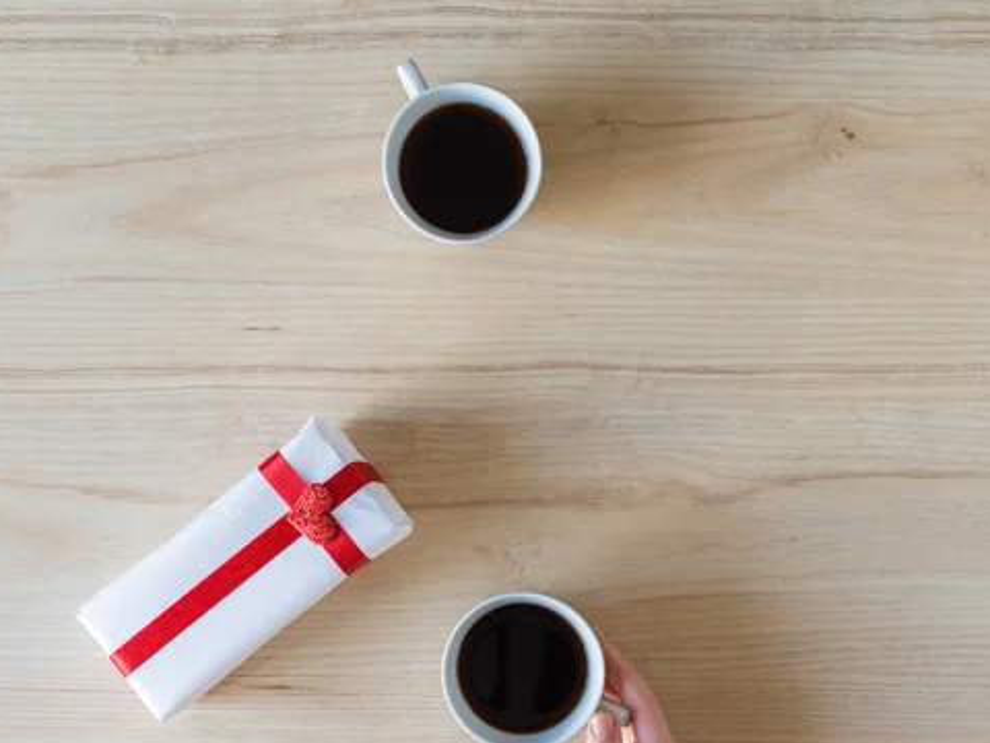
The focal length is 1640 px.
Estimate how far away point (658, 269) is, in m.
0.918
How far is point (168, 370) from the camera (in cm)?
91.2
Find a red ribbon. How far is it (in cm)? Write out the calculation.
Position in the image: (258, 554)
Edge pixels: (116, 665), (372, 467)
Size in the image = sqrt((372 - 116)^2 + (665 - 467)^2) = 324 px
Physical size: about 17.2 cm
Distance from the camera = focal length * physical size / size in the image = 1640 * 17.2 / 324 = 87.1 cm
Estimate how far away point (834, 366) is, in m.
0.919
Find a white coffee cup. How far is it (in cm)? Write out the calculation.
Position in the image: (541, 735)
Edge pixels: (442, 667), (628, 708)
Size in the image = sqrt((628 - 442)^2 + (708 - 667)^2) = 190 px
Physical size: about 10.0 cm
Distance from the camera = focal length * physical size / size in the image = 1640 * 10.0 / 190 = 86.3 cm
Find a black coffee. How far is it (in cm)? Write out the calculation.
Position in the image: (522, 669)
Edge pixels: (491, 611), (553, 725)
Size in the image = sqrt((553 - 491)^2 + (725 - 611)^2) = 130 px
Physical size: about 7.0 cm
Distance from the camera = focal length * physical size / size in the image = 1640 * 7.0 / 130 = 88.3 cm
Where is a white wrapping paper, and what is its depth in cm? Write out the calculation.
Position in the image: (248, 597)
Edge pixels: (128, 675), (359, 461)
Size in the image = sqrt((359 - 128)^2 + (675 - 461)^2) = 315 px
Physical size: about 16.8 cm
Distance from the camera = focal length * physical size / size in the image = 1640 * 16.8 / 315 = 87.5 cm
